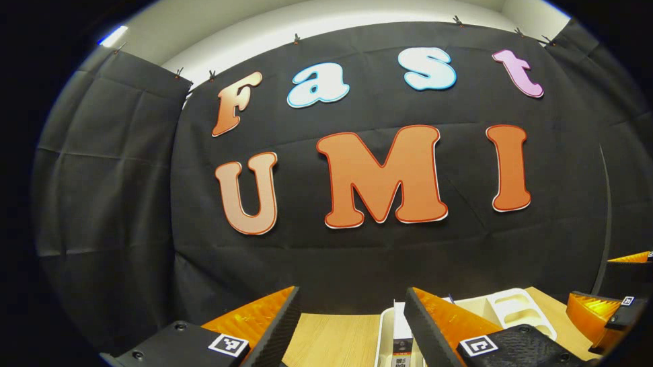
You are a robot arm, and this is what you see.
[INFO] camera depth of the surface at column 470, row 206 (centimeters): 38.8
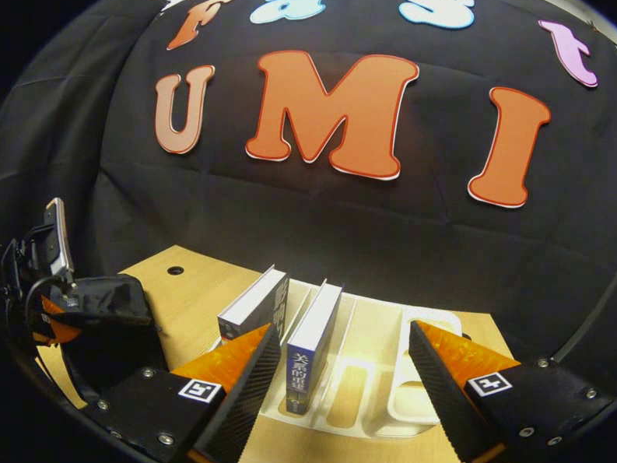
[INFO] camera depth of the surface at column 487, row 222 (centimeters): 44.4
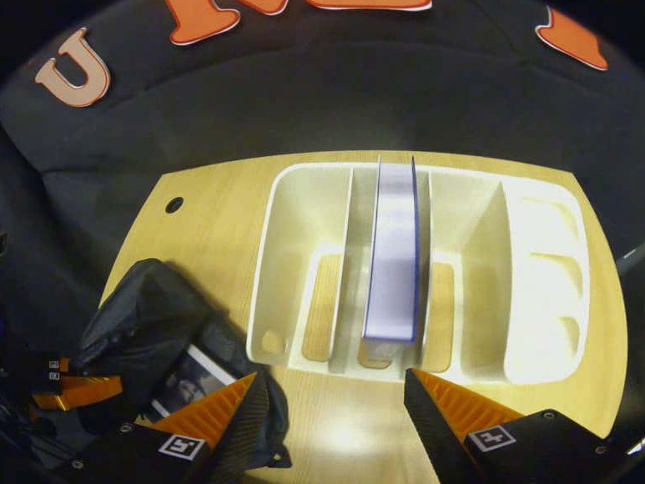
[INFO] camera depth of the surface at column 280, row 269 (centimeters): 31.4
